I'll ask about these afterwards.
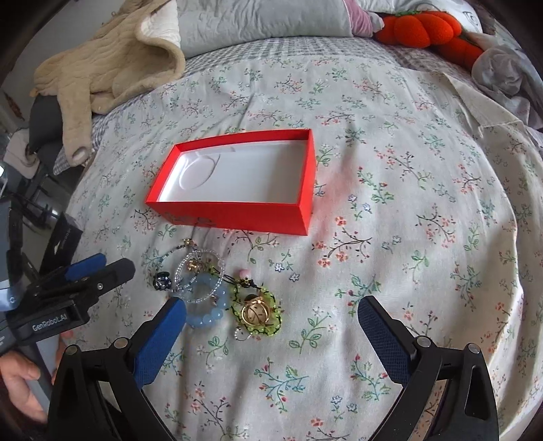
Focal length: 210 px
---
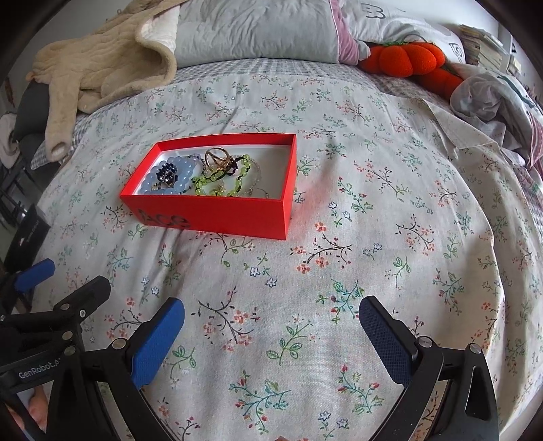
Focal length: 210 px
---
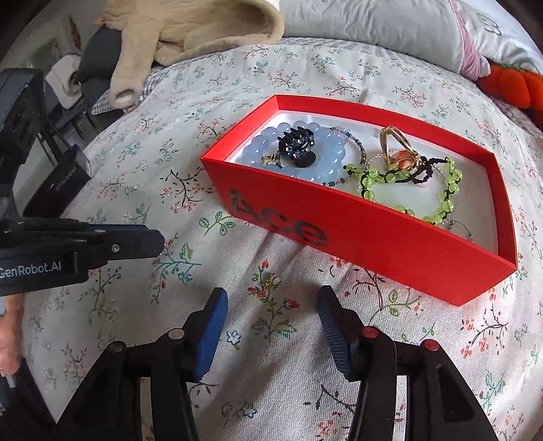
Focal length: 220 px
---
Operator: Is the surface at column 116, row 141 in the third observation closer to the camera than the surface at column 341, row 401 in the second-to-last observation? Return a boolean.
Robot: False
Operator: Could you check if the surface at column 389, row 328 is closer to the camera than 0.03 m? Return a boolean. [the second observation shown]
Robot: False
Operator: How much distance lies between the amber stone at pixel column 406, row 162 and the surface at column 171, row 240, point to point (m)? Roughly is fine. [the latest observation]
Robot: 0.17 m
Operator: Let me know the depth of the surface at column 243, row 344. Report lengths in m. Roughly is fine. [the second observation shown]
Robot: 0.15 m
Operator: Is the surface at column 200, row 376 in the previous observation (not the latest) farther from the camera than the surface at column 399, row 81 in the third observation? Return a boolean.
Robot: False
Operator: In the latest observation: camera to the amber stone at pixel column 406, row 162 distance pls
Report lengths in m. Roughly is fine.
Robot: 0.10 m
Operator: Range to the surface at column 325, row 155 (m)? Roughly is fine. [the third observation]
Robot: 0.13 m
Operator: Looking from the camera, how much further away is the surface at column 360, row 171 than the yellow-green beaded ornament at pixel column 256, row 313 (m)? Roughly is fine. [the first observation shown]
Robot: 0.03 m
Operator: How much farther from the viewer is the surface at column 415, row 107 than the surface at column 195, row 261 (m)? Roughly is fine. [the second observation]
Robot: 0.14 m
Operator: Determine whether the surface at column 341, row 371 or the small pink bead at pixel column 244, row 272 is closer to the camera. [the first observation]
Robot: The surface at column 341, row 371
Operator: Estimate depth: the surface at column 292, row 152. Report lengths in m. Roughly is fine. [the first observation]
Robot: 0.20 m
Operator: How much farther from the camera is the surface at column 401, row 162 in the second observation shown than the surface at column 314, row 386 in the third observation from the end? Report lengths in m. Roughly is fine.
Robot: 0.11 m
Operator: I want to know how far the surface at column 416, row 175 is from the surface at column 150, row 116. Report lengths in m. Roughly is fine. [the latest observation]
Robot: 0.38 m
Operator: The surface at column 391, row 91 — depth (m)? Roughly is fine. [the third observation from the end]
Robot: 0.27 m
